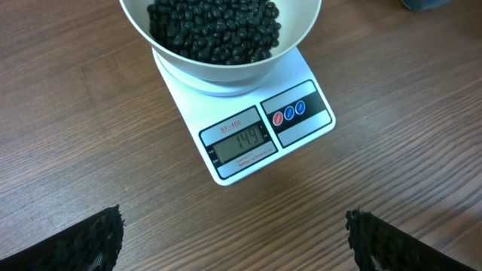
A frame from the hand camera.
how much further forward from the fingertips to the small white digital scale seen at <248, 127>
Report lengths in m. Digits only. 0.164
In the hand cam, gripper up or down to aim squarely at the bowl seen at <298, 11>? up
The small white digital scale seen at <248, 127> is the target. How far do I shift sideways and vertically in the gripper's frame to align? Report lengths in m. 0.008 right / 0.033 down
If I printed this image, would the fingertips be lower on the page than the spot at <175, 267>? no
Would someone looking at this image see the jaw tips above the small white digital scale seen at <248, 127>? no
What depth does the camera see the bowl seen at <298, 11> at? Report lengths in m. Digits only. 0.233
